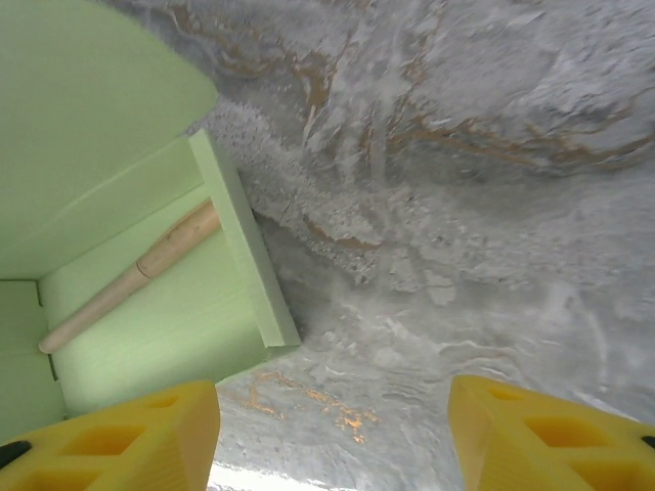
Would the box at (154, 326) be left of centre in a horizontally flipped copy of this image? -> no
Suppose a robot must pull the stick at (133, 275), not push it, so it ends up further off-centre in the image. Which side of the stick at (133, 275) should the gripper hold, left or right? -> left
